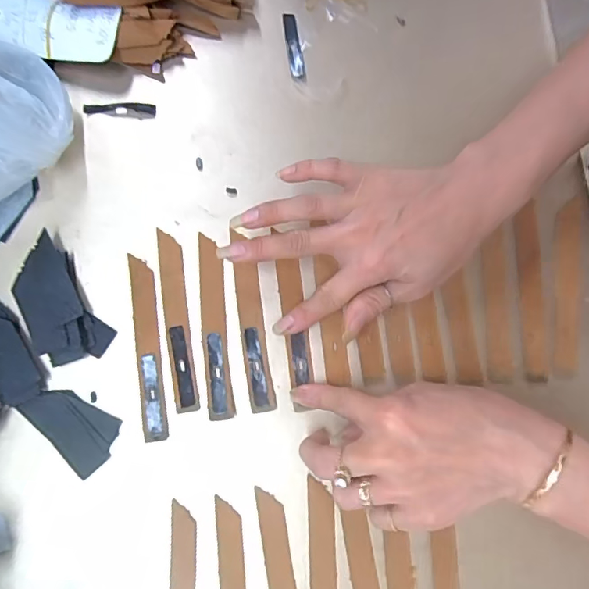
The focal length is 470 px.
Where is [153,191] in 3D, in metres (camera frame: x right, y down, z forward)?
(-0.103, -0.075, 0.338)

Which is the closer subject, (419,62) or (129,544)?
(129,544)

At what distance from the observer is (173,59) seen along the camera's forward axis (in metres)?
0.351

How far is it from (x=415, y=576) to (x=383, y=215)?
0.756 ft

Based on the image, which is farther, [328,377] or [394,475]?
[328,377]

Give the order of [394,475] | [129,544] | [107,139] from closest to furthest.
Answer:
[394,475]
[129,544]
[107,139]

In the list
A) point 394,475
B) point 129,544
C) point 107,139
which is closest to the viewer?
point 394,475

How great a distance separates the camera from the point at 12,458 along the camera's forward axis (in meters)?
0.306

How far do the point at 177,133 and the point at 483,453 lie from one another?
0.292 metres

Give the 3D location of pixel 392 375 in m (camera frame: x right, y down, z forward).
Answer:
(0.067, 0.055, 0.325)

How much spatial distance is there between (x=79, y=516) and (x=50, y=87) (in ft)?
0.970

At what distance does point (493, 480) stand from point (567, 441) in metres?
0.043

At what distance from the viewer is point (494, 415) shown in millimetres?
260

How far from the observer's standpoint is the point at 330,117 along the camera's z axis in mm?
353

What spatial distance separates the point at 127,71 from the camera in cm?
34.8

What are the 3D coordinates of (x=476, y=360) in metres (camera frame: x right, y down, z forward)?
(0.124, 0.045, 0.327)

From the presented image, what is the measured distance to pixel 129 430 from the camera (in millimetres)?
312

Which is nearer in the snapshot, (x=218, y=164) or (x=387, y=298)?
(x=387, y=298)

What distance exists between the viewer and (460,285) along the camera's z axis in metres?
0.329

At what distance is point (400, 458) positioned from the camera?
253mm

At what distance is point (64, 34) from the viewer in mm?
328

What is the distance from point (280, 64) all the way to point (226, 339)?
0.214 meters

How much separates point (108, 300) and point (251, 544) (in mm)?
188
